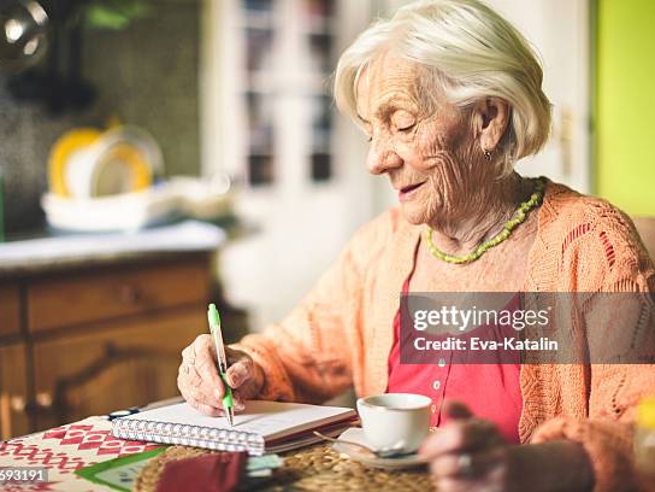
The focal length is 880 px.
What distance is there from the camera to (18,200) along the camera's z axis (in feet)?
9.47

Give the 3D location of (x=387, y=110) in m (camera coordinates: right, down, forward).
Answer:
(0.10, -0.23, 1.47)

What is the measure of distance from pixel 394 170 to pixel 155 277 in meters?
1.30

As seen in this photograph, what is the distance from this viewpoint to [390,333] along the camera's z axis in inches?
61.0

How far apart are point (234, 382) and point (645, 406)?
65 cm

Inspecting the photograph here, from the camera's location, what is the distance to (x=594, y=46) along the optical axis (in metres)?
2.54

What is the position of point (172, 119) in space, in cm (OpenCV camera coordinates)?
(-59, -48, 333)

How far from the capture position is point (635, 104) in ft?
7.93

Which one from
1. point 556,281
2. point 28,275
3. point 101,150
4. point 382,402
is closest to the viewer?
point 382,402

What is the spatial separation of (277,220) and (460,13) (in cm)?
288

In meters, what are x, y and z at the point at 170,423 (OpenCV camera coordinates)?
(-0.22, 0.24, 1.21)

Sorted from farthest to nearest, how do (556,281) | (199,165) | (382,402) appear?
(199,165), (556,281), (382,402)

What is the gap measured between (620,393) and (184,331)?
69.2 inches

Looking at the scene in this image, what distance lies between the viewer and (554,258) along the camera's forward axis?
4.54 ft

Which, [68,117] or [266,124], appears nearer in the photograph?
[68,117]

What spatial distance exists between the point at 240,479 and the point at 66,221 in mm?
1934

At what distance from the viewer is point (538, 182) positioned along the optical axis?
5.02ft

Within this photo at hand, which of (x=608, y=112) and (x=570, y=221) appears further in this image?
(x=608, y=112)

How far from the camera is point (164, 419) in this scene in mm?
1235

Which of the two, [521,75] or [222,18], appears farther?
[222,18]

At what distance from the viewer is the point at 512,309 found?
1426mm

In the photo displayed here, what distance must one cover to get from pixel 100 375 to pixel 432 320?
131 centimetres

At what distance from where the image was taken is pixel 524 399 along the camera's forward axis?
1.35m
